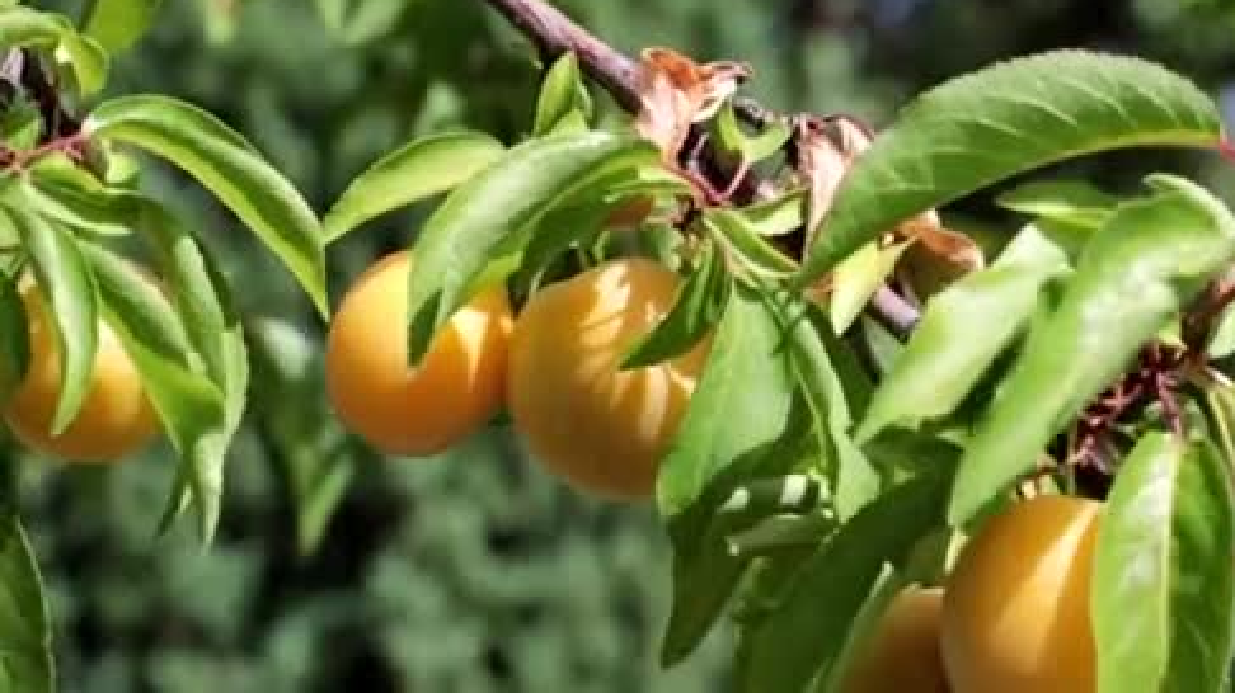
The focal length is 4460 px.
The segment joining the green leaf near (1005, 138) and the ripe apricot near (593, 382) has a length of 0.112 metres.
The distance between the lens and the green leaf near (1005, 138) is 0.769 metres.
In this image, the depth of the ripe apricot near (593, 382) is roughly 0.841 metres.
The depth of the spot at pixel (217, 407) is 0.831 metres.
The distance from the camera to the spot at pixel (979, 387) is 0.788 metres.
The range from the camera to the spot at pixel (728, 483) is 0.818 metres.
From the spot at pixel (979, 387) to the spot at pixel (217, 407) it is 0.146 metres.
